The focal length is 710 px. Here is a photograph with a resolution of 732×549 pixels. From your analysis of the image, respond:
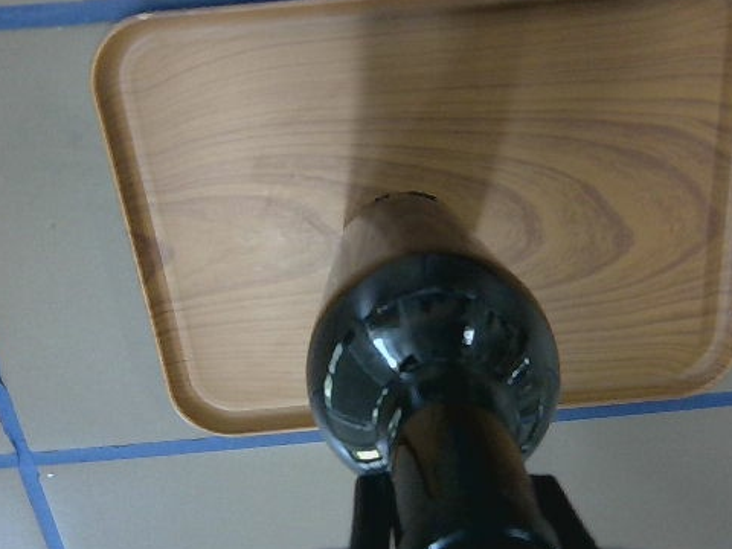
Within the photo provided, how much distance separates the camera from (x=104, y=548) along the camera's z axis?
45.1 centimetres

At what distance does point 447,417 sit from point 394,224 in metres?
0.12

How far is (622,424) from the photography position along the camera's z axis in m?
0.41

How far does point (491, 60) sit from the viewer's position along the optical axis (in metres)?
0.32

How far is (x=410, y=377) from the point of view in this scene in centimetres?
17.7

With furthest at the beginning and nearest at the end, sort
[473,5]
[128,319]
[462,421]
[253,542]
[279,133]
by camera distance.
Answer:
[253,542] → [128,319] → [279,133] → [473,5] → [462,421]

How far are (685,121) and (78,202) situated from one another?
29.8 cm

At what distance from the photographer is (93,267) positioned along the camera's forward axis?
14.58 inches

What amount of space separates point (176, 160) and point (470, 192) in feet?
0.47

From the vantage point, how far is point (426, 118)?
0.33 metres

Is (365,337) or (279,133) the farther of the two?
(279,133)

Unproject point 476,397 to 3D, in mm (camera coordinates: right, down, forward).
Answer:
(26, 29, 163)

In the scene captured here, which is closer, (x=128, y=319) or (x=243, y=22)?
(x=243, y=22)

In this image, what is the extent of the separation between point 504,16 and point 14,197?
25.1 cm

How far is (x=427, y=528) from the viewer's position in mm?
120

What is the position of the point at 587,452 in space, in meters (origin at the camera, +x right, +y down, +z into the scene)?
(0.132, 0.106, 0.416)

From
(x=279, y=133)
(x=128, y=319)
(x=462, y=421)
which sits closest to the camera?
(x=462, y=421)

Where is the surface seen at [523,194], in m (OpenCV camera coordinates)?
(0.079, -0.040, 0.347)

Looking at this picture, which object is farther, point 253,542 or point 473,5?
point 253,542

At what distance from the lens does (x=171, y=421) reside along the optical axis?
410mm

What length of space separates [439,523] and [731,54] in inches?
11.42

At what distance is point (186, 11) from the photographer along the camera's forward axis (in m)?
0.31

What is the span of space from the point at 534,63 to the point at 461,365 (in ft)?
0.64
